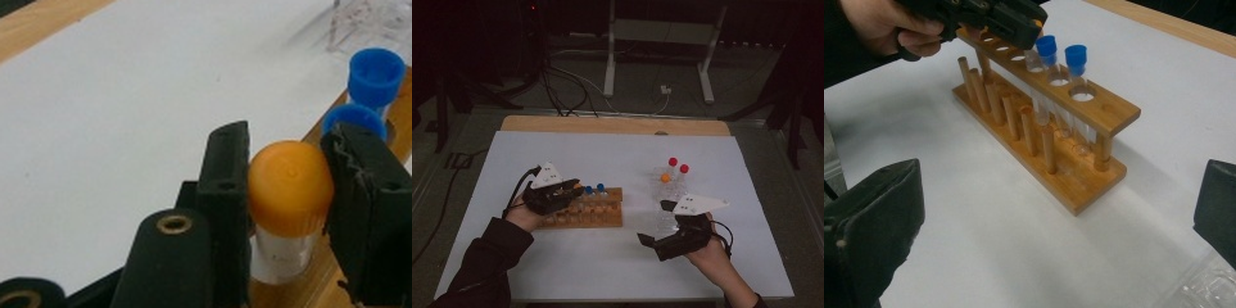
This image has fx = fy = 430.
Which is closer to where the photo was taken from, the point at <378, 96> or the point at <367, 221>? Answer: point at <367, 221>
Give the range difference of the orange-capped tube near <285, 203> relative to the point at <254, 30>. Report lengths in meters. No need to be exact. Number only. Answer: -0.27
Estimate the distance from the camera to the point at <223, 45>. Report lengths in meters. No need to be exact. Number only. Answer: 0.34
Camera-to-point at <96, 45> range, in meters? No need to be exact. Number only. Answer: 0.35
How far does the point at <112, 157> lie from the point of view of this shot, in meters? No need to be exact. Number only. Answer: 0.27
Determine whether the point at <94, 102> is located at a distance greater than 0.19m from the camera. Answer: yes
